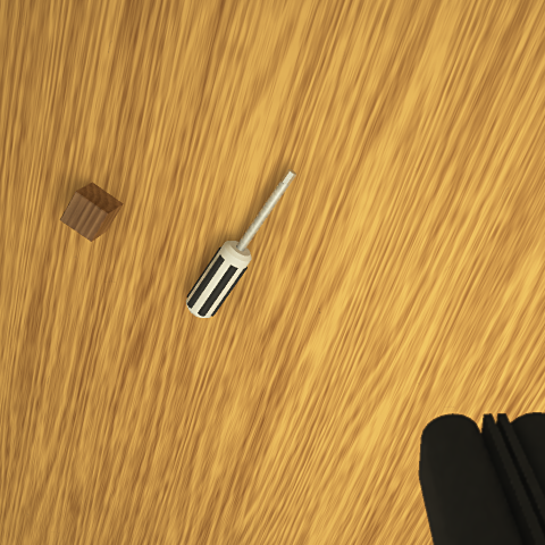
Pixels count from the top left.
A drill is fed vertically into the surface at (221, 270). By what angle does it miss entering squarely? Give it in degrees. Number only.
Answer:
8
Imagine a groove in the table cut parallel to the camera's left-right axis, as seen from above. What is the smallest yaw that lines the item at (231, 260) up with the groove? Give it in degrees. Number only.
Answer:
57
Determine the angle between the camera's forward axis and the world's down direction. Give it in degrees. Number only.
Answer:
25
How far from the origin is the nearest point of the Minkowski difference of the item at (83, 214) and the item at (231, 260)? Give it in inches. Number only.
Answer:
3.2
